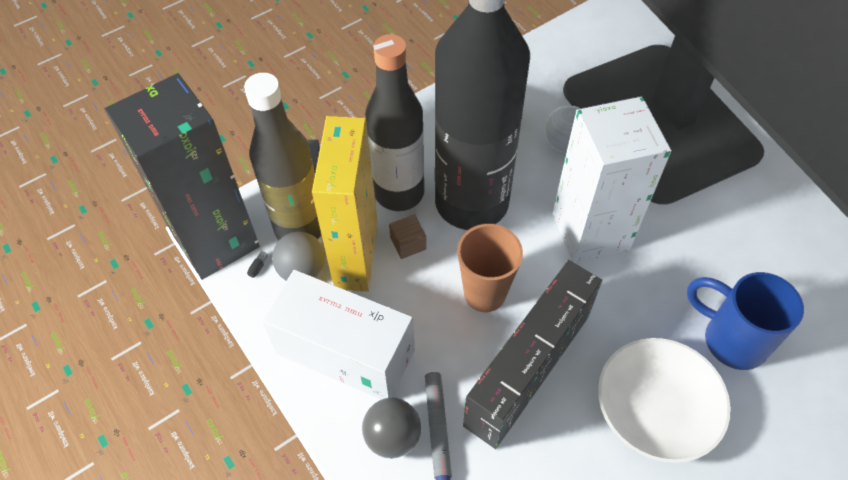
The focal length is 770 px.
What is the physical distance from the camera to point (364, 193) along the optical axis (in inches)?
29.82

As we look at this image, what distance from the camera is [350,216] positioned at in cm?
71.8

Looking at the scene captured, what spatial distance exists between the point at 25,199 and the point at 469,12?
1497 mm

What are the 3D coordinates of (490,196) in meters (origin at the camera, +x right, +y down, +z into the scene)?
(0.072, -0.047, 0.831)

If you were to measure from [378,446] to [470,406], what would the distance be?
9.3cm

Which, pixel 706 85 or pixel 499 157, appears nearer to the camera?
pixel 499 157

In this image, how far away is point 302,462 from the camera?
1466 millimetres

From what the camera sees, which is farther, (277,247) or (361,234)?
(277,247)

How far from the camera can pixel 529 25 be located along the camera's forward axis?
2.086 metres

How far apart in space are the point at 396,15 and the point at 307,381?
1.526 meters

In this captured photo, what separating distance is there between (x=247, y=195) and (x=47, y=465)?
89.3 cm

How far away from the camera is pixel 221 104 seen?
194.7cm

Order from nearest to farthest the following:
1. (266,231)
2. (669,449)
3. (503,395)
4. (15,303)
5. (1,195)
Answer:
(503,395), (669,449), (266,231), (15,303), (1,195)

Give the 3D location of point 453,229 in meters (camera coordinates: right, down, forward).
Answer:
(0.034, -0.012, 0.885)

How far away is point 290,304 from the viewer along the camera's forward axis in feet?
2.449

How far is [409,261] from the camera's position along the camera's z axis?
33.99 inches

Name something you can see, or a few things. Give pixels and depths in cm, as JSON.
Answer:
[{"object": "mug", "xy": [759, 307], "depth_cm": 79.6}, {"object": "bottle", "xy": [281, 161], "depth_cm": 75.0}]

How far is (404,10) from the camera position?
212.2 cm
